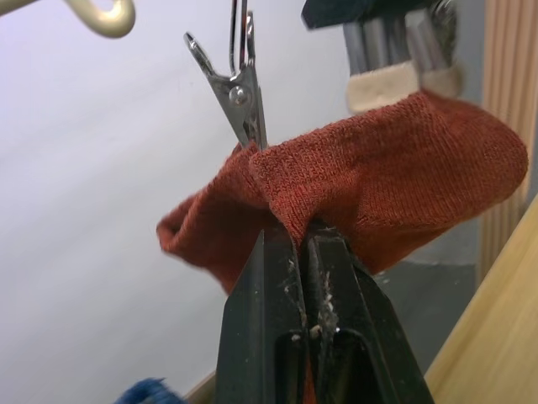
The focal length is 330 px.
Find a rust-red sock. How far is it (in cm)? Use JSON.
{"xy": [395, 180], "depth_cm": 9.3}
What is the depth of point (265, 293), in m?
0.06
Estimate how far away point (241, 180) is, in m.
0.09
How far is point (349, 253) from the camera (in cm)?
7.2
